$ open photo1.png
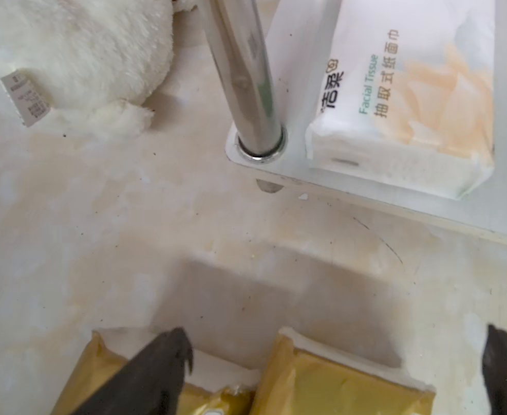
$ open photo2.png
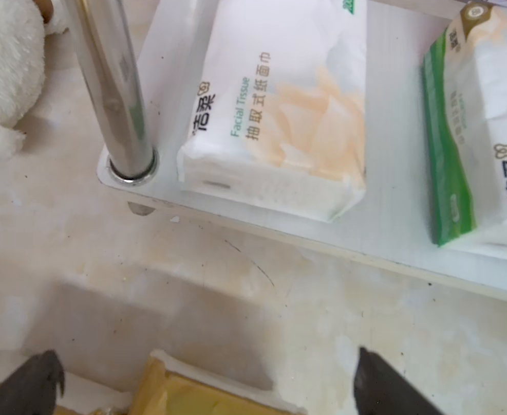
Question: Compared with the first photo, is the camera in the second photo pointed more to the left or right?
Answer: Right

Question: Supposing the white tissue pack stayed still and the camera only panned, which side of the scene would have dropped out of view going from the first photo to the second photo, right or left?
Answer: Left

